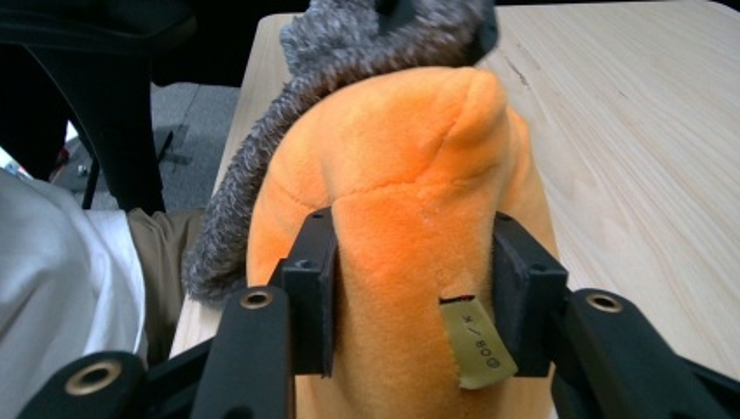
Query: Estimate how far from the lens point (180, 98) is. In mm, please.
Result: approx. 1589 millimetres
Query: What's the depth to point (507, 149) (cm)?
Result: approx. 9 centimetres
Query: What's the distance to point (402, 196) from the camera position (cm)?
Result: approx. 8 centimetres
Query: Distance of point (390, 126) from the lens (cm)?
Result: approx. 8 centimetres
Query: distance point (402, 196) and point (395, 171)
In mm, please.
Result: approx. 6 millimetres
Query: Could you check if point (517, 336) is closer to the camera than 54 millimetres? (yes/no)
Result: no
